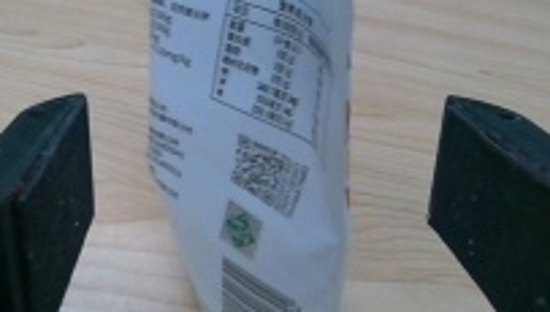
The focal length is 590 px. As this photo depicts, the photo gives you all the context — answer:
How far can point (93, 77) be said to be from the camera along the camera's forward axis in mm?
304

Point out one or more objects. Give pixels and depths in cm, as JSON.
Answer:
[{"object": "pouch", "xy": [253, 77], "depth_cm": 13.3}]

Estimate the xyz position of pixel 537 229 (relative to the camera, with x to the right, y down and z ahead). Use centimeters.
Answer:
(3.4, 0.9, 8.1)

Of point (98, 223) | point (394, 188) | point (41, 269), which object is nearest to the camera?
point (41, 269)

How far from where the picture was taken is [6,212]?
6.7 centimetres

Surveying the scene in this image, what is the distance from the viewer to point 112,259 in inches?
8.56

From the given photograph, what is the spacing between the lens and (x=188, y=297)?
8.23 inches

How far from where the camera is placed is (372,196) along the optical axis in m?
0.26

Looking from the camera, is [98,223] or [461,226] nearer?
[461,226]

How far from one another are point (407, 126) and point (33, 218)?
0.797ft

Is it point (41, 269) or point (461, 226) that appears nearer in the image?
point (41, 269)

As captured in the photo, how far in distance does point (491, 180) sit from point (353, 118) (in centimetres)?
20.8

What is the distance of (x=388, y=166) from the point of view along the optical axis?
0.887ft

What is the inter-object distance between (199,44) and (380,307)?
0.398 feet

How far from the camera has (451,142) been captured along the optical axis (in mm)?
100

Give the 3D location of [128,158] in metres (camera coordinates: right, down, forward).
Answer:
(-0.066, 0.001, 0.260)

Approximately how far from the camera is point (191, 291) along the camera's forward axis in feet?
0.69

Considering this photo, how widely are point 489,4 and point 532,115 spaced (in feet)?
0.41
